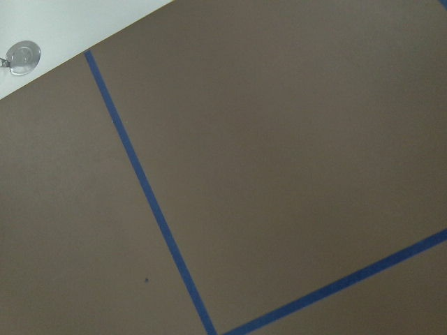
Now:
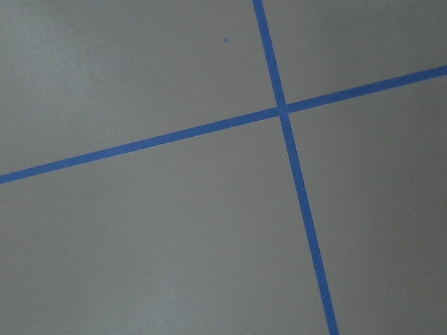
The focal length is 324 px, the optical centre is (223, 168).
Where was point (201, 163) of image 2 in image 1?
out of view
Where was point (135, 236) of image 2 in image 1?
out of view
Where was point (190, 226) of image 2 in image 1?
out of view
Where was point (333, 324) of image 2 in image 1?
out of view
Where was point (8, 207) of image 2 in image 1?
out of view
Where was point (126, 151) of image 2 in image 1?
out of view
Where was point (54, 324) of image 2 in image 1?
out of view
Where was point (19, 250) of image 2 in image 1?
out of view
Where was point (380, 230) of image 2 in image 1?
out of view
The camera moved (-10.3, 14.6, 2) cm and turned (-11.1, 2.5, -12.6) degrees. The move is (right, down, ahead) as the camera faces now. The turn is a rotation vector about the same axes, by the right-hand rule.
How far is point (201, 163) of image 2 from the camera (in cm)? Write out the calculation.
Match in image 1: out of view, so can't triangulate
Depth ≈ 36.5 cm
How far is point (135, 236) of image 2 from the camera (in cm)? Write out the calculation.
Match in image 1: out of view, so can't triangulate
Depth ≈ 37.6 cm
